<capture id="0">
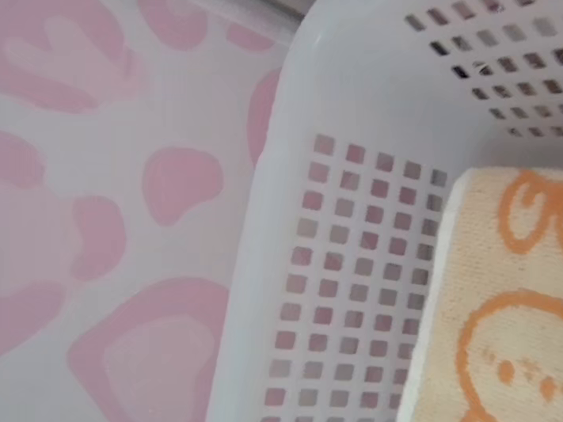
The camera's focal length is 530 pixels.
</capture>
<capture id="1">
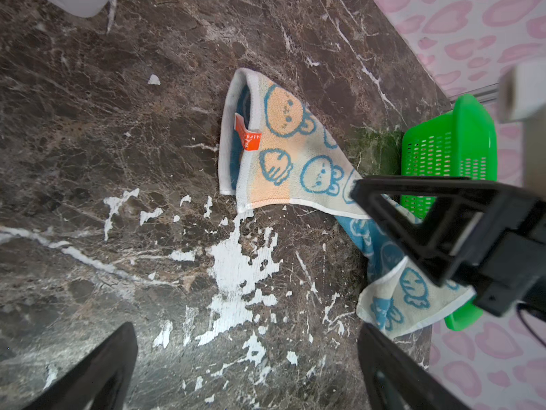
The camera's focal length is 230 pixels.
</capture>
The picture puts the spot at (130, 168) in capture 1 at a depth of 7.1 in.
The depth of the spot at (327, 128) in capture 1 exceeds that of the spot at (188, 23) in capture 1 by 5.3 in.
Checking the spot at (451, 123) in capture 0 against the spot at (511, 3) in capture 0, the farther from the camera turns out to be the spot at (451, 123) in capture 0.
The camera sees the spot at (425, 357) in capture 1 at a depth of 24.3 in.
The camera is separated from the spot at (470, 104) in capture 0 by 8.1 in.
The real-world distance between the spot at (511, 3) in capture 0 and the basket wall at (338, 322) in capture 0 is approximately 5.1 in.
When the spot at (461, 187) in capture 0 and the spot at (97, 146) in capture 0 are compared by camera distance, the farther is the spot at (97, 146) in capture 0.
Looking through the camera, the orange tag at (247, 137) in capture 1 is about 8.1 in away.
